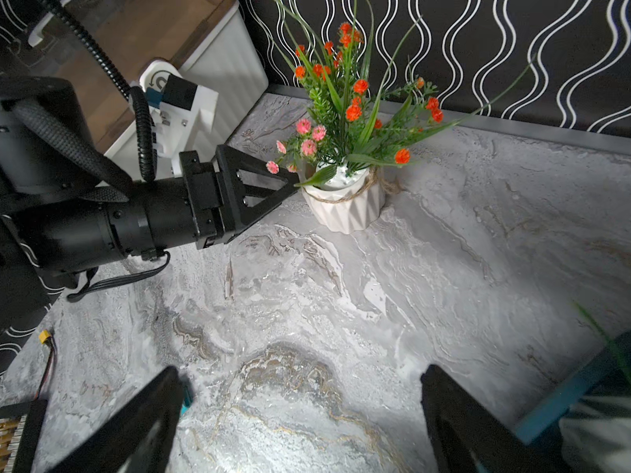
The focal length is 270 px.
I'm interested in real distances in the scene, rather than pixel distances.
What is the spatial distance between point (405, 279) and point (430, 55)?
26.2 centimetres

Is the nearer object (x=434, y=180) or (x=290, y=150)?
(x=290, y=150)

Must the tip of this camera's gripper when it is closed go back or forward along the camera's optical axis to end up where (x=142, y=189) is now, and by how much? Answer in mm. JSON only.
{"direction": "forward", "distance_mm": 101}

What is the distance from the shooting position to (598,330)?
22.5 centimetres

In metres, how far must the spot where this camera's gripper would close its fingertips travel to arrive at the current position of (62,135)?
0.187

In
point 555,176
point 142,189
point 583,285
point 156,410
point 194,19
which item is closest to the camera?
point 156,410

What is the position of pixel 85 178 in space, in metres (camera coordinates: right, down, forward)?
(-0.153, -0.036, 0.169)

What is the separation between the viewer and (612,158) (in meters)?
0.273

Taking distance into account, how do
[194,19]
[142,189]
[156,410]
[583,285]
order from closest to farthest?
[156,410]
[142,189]
[583,285]
[194,19]

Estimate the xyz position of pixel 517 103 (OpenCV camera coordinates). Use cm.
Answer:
(23.9, -14.7, 32.2)

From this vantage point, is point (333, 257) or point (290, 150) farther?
point (333, 257)

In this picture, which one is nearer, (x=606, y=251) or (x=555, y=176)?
(x=606, y=251)

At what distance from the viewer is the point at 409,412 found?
0.239m

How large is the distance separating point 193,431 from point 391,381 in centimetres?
21.6

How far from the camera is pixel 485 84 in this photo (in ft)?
1.066

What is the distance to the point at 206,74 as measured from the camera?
36.5 cm

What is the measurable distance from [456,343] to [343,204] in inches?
6.25

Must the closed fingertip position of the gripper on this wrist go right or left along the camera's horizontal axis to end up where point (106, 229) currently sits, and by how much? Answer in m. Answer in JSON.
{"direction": "left", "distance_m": 0.147}

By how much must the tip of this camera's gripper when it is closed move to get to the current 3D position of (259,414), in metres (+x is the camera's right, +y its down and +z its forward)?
(-0.054, 0.121, 0.176)

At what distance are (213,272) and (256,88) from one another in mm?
299

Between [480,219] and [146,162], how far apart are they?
31.6 centimetres

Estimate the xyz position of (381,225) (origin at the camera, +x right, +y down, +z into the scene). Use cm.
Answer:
(7.7, -1.2, 31.2)

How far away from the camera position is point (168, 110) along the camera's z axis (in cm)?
23.6

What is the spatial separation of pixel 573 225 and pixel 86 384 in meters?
0.589

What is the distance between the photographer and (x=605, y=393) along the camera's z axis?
181 mm

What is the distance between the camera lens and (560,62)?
0.275m

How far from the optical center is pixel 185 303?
0.348 m
